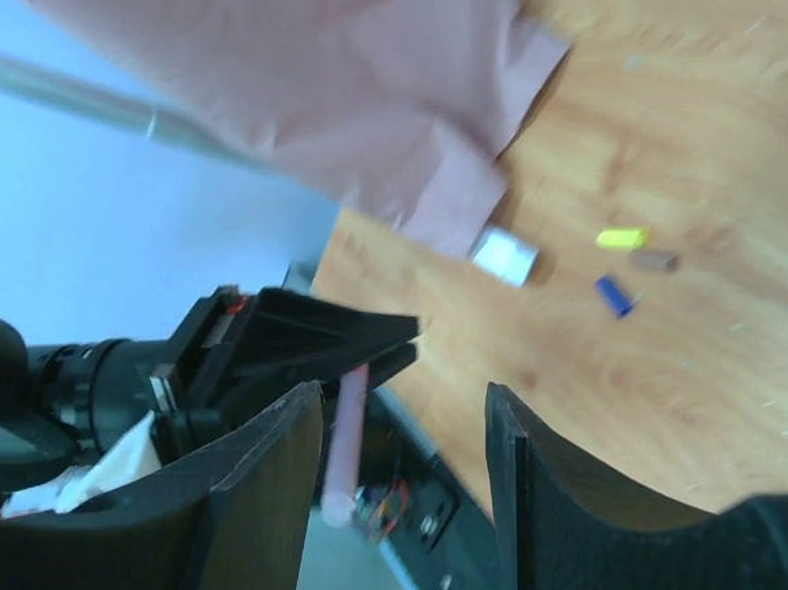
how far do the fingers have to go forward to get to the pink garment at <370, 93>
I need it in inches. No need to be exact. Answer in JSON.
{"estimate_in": 15}
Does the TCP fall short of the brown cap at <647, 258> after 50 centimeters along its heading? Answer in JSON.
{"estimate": false}
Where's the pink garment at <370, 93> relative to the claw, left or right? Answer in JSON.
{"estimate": "left"}
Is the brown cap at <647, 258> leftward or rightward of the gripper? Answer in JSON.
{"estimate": "right"}
